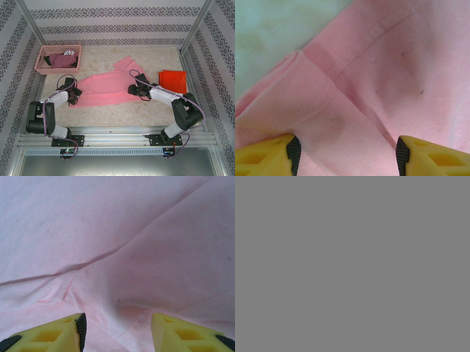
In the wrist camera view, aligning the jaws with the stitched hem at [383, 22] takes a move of 2.0 centimeters to the right and 6.1 centimeters up.
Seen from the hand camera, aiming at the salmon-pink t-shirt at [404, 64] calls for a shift up.
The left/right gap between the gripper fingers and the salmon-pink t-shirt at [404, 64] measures 3.6 centimeters to the right.
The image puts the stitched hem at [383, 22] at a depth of 9.6 centimeters.
